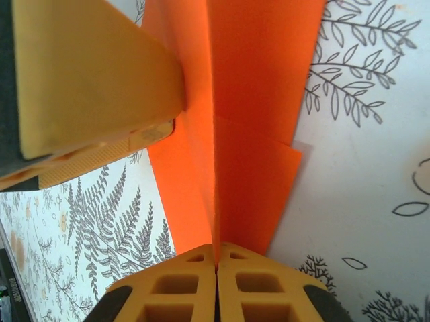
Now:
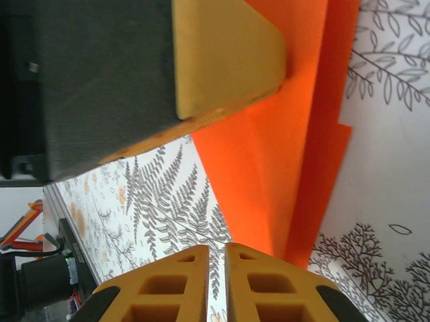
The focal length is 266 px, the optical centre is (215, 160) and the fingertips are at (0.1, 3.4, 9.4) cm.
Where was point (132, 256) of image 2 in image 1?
[72, 293]
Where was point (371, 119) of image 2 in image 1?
[319, 137]
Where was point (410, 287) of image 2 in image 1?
out of view
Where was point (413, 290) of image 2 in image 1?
out of view
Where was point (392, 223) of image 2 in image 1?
[346, 256]
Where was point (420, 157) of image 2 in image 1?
[371, 180]
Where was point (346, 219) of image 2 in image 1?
[297, 250]
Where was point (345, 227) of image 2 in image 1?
[296, 261]
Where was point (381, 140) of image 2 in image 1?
[330, 160]
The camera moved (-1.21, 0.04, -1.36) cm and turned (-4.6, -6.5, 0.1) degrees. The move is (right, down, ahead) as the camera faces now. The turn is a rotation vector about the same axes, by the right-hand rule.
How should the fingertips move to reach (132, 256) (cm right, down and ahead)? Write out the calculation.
Same point in image 1: (72, 293)
Lens distortion: small
Corrected for the turn = (72, 293) rotated by (4.6, 6.5, -0.1) degrees = (113, 262)
Shift in x = 113 - 132 = -19 px
Pixels from centre = 113 - 215 = -102 px
Depth = (focal length × move right - pixels from centre × move ahead) / shift = (266 × (-1.21) - (-102) × (-1.36)) / (-19) = (-321.86 - 138.72) / (-19) = -460.58 / (-19) = 24.2 cm
Right of the camera ≈ -7.7 cm
Down from the camera ≈ 8.9 cm
From the fingertips = (right, down, depth) - fingertips = (-7.7, 8.9, 24.2) - (0.1, 3.4, 9.4) = (-7.8, 5.5, 14.8) cm
If I closed now, would that point be between the fingertips? no
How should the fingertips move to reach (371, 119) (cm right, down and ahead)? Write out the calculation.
Same point in image 1: (319, 137)
Lens distortion: small, but the point shifts too little to triangulate reliably
Estimated depth ≈ 8.4 cm
Right of the camera = (x - centre x) × depth / focal length = (371 - 215) × 8.4 / 266 = 4.9 cm
Down from the camera = (y - centre y) × depth / focal length = (119 - 160) × 8.4 / 266 = -1.3 cm
From the fingertips = (right, down, depth) - fingertips = (4.9, -1.3, 8.4) - (0.1, 3.4, 9.4) = (4.8, -4.7, -1.0) cm
If I closed now, would that point be between the fingertips? no
